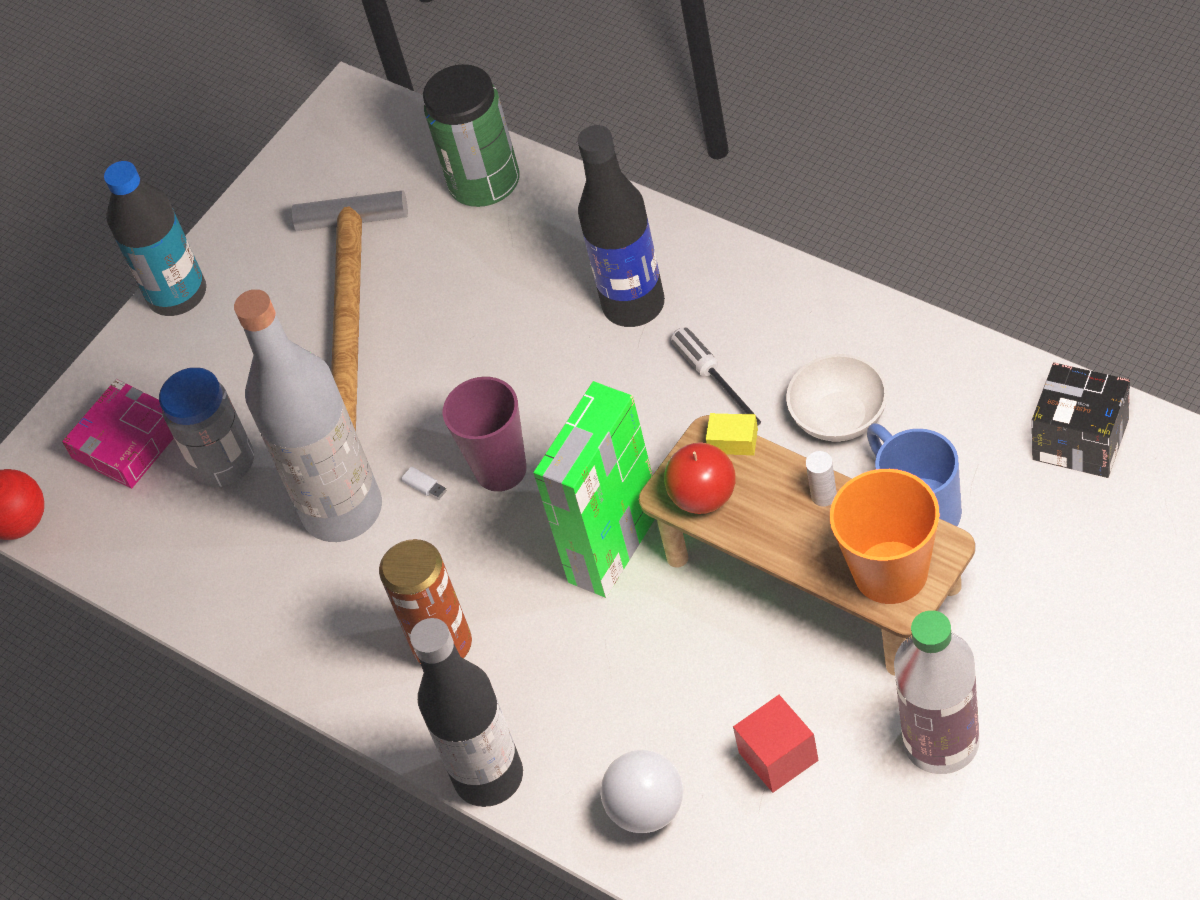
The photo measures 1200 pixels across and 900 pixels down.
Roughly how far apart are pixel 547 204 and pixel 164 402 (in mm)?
444

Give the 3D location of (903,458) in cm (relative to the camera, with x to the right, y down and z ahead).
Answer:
(26.1, 0.7, 213.2)

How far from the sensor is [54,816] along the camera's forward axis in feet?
9.38

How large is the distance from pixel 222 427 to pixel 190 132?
4.343 ft

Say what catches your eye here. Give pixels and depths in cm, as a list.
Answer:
- cup (488, 431): 223.1 cm
- cube (776, 743): 198.9 cm

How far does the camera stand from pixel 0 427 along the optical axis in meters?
3.20

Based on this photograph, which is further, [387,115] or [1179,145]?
[1179,145]

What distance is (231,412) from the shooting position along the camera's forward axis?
2224mm

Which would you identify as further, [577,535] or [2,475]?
[2,475]

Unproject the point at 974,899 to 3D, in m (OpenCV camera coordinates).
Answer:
(0.293, 0.351, 1.937)

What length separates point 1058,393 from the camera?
2119mm

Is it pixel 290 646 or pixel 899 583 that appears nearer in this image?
pixel 899 583

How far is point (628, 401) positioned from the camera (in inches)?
80.53

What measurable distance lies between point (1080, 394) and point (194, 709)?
1.24m

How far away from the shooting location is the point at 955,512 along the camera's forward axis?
83.16 inches

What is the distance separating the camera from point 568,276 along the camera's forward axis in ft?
7.73

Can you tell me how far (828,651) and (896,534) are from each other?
12.6 cm

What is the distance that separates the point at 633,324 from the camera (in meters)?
2.31
